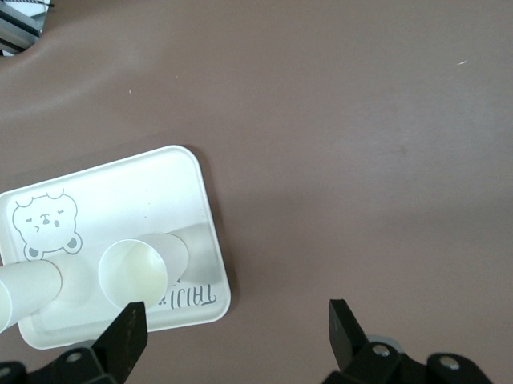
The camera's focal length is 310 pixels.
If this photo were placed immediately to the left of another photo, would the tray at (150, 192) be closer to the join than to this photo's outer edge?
no
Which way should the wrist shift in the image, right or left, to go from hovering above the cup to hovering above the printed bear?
left
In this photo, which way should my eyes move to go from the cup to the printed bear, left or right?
left
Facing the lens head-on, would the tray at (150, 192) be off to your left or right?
right
